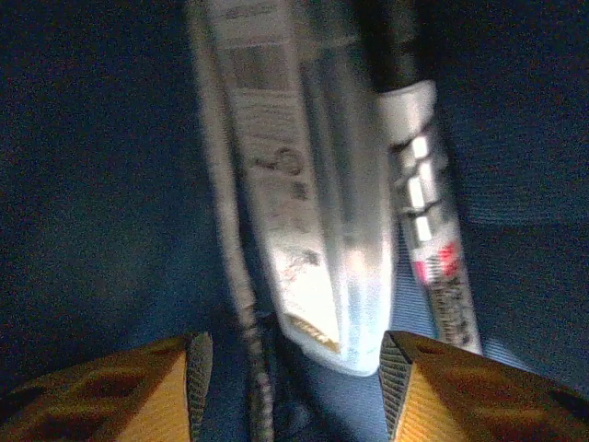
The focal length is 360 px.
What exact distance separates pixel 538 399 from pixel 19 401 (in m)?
0.088

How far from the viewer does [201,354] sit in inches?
3.43

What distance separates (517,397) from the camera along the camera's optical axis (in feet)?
0.203

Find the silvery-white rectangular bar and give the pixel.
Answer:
[305, 203]

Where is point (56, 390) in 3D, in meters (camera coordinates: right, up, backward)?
(-0.043, -0.030, -0.063)

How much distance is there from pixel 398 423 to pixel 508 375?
2.7 cm

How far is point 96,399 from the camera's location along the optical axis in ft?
0.201

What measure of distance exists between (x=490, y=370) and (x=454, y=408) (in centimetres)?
1.7

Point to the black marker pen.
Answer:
[429,211]

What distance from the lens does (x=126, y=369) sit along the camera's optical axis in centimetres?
7.2

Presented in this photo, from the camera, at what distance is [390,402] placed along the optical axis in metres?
0.087

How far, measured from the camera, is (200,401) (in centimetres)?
8.7

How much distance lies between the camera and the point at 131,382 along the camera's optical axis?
0.071 metres

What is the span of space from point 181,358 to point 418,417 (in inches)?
1.93

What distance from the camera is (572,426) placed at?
0.178 ft

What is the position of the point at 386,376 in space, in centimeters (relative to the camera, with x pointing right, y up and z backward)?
(2.3, -3.9, -9.0)
